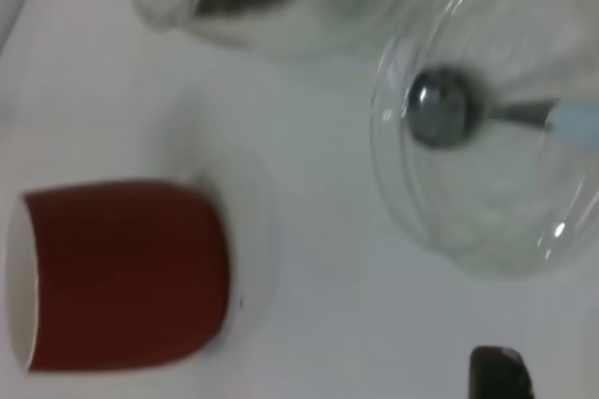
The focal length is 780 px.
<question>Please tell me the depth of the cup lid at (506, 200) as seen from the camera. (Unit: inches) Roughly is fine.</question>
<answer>Around 9 inches.</answer>
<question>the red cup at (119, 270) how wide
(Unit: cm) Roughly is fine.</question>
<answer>Roughly 11 centimetres.</answer>
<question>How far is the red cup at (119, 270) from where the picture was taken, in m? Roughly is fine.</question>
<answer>Roughly 0.35 metres from the viewpoint.</answer>
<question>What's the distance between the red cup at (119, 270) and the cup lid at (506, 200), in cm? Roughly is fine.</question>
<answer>Looks like 19 centimetres.</answer>
